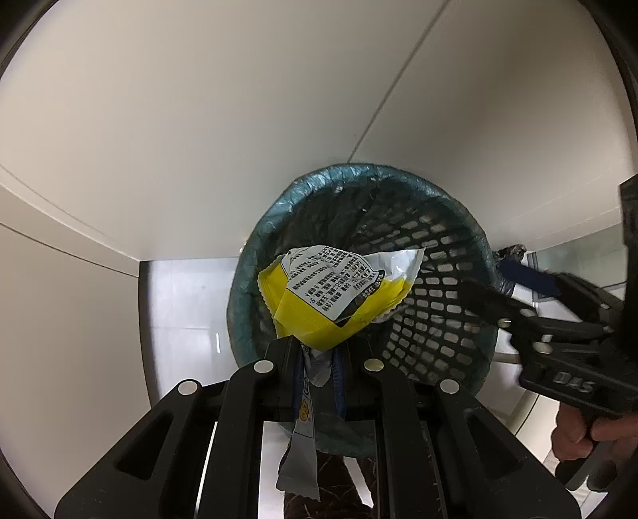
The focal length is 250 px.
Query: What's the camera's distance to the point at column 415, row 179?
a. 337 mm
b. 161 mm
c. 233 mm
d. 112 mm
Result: c
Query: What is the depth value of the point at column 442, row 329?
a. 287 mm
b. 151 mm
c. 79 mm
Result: a
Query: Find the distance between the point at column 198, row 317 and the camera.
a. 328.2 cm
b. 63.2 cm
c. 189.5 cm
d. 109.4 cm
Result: b
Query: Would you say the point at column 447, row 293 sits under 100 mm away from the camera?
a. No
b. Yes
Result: a
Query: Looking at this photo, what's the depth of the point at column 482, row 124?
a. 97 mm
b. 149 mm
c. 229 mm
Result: b
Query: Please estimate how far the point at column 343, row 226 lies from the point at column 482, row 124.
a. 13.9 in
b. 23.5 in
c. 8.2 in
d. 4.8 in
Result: c
